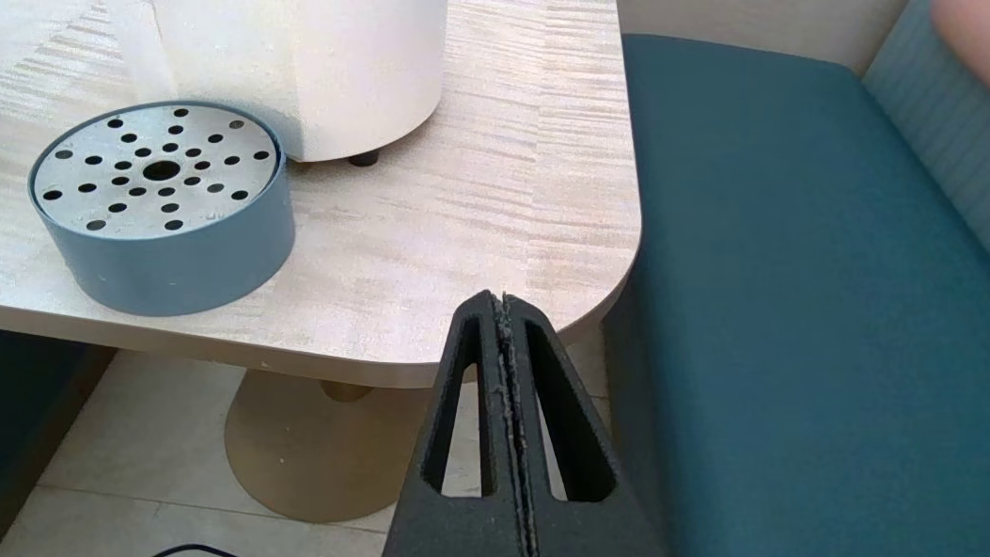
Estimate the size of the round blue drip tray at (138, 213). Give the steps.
True span ≈ 10.9 cm
Opposite edges: (46, 228), (289, 190)
Apparent span = √((289 - 46)² + (228 - 190)²) = 246 px
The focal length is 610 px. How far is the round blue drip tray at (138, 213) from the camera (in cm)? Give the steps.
Distance = focal length · true span / apparent span = 610 · 10.9 / 246 = 27.0 cm
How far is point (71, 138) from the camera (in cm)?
30.5
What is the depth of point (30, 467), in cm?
97.2
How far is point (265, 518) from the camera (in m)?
0.995
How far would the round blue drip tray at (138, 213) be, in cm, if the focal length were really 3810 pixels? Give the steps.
Distance = focal length · true span / apparent span = 3810 · 10.9 / 246 = 168.8 cm
